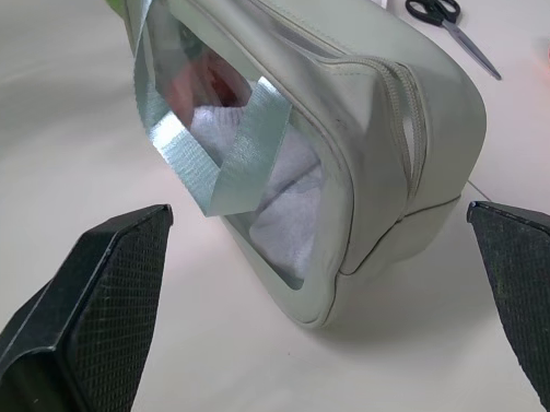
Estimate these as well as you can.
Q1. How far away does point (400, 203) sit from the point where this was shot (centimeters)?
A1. 18.4 centimeters, roughly.

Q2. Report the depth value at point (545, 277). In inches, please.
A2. I'd say 2.9 inches.

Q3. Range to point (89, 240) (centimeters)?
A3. Depth: 7.5 centimeters.

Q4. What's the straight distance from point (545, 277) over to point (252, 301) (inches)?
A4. About 8.3 inches, straight-line.

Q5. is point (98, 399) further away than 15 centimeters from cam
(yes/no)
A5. No.

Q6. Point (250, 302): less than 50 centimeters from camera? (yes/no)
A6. Yes.

